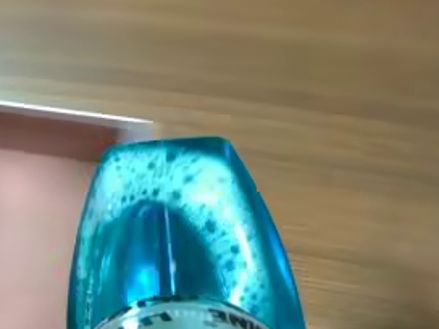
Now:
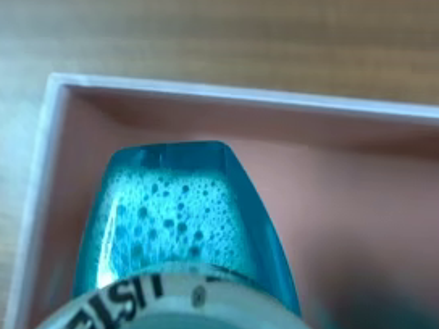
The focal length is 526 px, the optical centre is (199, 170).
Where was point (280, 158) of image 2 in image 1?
[26, 168]
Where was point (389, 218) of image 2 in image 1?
hidden
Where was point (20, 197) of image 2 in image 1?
out of view
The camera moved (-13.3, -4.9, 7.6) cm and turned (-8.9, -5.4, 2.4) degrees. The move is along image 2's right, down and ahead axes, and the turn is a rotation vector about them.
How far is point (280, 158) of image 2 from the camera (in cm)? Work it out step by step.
In image 1: (26, 168)
Lens distortion: small
Without the rotation = (26, 168) rotated by (8.9, 5.4, -2.4) degrees = (76, 93)
Shift in x = 76 - 280 = -204 px
Pixels from centre = 76 - 199 = -123 px
Depth = (focal length * move right - pixels from centre * move ahead) / shift = (526 * (-13.3) - (-123) * 7.6) / (-204) = (-6995.8 - (-934.8)) / (-204) = -6061 / (-204) = 29.7 cm
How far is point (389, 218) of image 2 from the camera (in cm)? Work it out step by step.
In image 1: hidden, so can't triangulate
Depth by eye ≈ 28.2 cm
